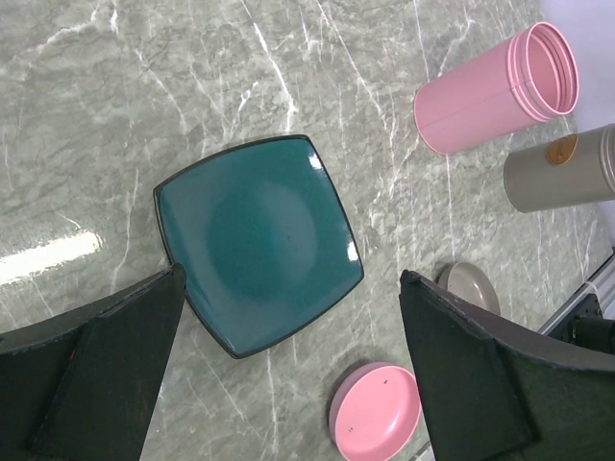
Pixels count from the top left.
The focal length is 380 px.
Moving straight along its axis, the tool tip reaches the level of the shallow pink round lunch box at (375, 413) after 3.2 centimetres.
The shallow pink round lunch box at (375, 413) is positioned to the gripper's right.
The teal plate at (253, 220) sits 36.3 centimetres from the camera.
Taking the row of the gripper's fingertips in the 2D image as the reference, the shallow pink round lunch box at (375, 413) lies below it.
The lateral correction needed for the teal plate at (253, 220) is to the left.
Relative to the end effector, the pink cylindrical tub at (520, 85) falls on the right.
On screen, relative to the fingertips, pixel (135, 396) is lower.
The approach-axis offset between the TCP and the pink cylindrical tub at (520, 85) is 29.0 centimetres.
